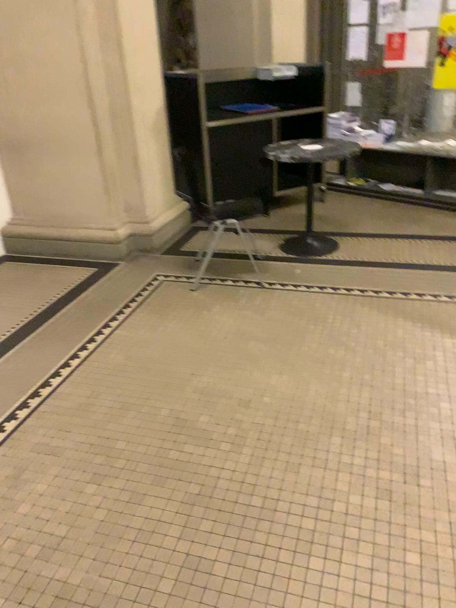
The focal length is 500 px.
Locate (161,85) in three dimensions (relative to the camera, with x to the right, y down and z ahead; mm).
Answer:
(-486, -1574, 3742)

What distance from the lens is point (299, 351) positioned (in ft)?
8.25

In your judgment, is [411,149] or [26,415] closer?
[26,415]

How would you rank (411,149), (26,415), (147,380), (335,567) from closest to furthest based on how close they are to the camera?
(335,567) < (26,415) < (147,380) < (411,149)

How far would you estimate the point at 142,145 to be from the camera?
12.1ft

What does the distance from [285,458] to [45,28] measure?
3057 millimetres

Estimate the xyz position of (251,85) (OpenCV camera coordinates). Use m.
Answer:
(0.24, -2.02, 4.79)

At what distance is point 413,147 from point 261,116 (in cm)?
151

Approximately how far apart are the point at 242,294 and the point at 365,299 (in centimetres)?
74

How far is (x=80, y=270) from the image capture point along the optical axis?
3645mm

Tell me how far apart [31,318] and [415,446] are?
223cm

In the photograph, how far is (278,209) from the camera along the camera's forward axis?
15.5ft

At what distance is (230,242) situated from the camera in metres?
3.96

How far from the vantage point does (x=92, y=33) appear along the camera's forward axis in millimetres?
3270

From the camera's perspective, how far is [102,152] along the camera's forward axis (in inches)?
140

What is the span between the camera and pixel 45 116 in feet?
11.5

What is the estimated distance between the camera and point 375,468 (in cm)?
179

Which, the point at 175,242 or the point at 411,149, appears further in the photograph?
the point at 411,149

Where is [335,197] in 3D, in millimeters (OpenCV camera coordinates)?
(1064, -989, 4969)

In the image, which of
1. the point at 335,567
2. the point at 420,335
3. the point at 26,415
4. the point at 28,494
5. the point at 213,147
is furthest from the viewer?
the point at 213,147

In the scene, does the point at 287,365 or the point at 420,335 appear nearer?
the point at 287,365

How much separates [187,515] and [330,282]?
1.94m

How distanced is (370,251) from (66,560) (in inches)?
112
